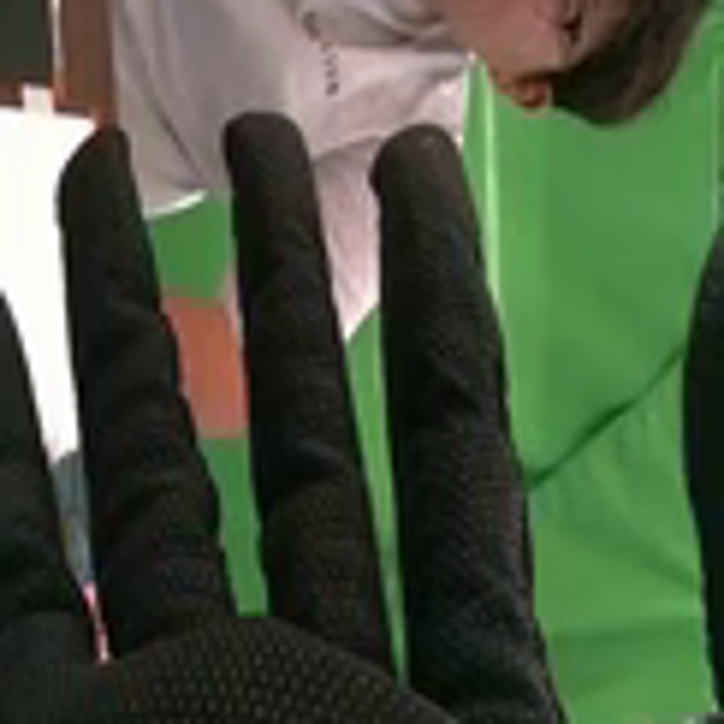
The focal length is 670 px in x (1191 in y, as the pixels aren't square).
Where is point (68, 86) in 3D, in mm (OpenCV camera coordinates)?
(-181, -96, 390)

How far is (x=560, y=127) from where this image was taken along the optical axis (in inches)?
59.24

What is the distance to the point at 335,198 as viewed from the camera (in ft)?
2.392

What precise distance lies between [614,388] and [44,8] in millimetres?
1397

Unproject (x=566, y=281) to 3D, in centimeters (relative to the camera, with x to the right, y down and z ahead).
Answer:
(43.3, -9.9, 153.0)

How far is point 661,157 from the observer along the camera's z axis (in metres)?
1.513

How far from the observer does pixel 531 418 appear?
5.069 ft

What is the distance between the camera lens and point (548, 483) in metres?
1.549

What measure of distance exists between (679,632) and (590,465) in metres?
0.296

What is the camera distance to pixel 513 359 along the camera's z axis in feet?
5.038

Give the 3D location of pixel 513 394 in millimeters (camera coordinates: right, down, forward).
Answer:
(323, 39, 1540)

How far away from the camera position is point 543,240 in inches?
59.91

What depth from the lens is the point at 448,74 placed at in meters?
0.714

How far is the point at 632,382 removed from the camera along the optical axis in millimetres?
1546
